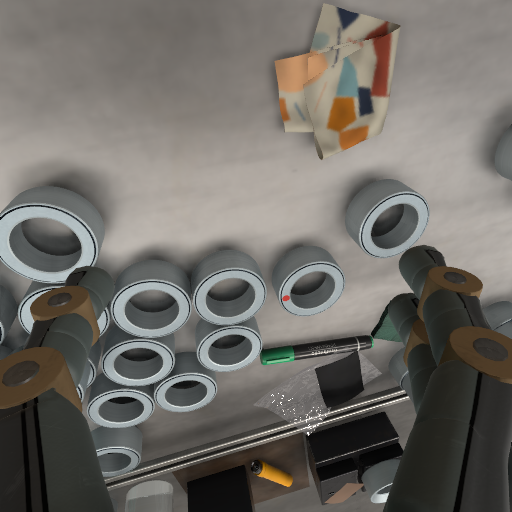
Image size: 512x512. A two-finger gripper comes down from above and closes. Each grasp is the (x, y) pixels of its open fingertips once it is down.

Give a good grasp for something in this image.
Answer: [[268, 296], [343, 265]]

